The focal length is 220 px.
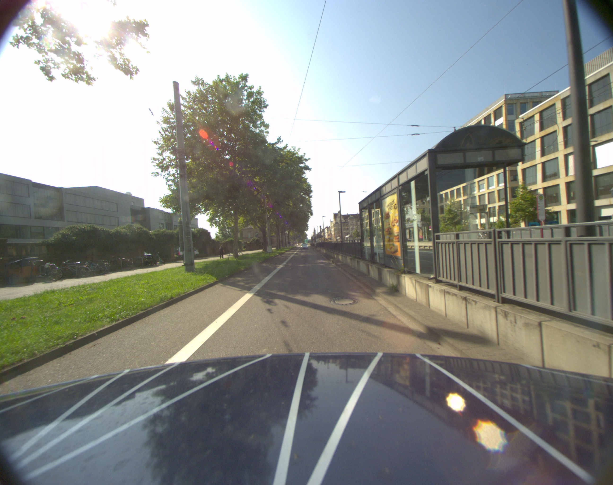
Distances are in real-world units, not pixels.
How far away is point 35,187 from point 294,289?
2450 inches

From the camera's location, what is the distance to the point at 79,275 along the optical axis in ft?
42.3

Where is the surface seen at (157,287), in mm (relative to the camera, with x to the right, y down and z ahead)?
(-5689, 1606, 8152)

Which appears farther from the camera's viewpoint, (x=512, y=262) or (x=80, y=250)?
(x=80, y=250)

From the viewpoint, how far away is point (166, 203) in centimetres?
1560

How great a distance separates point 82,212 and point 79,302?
61.8m

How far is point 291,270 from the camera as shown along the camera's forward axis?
42.0ft

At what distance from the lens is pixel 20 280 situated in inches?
431

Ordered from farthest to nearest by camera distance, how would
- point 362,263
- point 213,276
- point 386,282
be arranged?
1. point 213,276
2. point 362,263
3. point 386,282

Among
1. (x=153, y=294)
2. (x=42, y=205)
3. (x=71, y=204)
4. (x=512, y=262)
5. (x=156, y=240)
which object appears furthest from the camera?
(x=71, y=204)

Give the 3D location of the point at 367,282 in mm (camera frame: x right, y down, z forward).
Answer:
(2126, 1331, 7651)

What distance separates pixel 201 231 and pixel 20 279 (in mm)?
22233

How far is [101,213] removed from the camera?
5326cm

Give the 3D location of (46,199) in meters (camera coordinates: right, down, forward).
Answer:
(-51.38, -8.90, 42.33)

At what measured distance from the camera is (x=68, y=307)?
6014 millimetres

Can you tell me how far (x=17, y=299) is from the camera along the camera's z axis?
25.8ft

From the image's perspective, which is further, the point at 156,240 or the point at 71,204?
the point at 71,204

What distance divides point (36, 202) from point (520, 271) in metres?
66.5

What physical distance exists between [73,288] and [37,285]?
337cm

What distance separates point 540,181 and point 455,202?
1117 centimetres

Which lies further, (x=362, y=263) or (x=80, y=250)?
(x=80, y=250)

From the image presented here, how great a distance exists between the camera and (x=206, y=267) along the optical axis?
15.3 metres

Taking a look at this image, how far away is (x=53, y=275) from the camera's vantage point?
1162 cm
